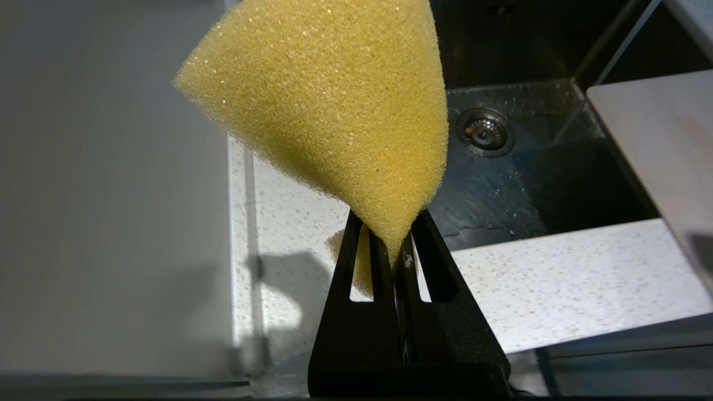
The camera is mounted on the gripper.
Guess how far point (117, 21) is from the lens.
Around 24.7 cm.

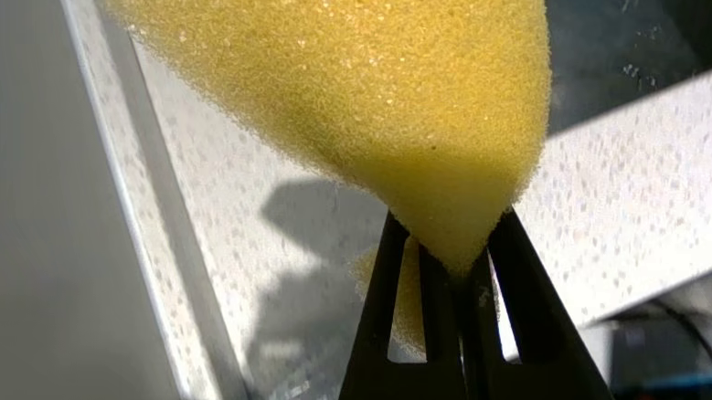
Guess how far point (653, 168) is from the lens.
Around 31.8 cm.

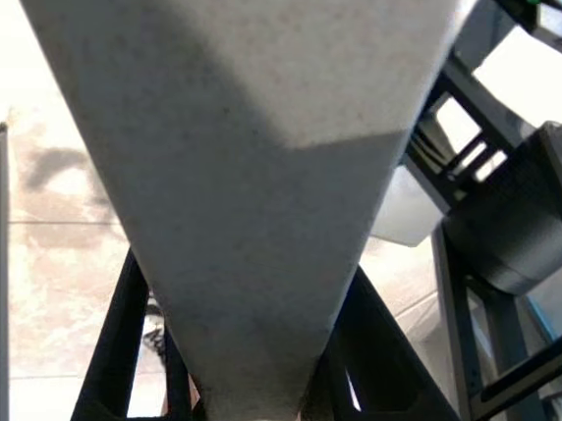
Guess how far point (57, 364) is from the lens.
Around 144.6 cm.

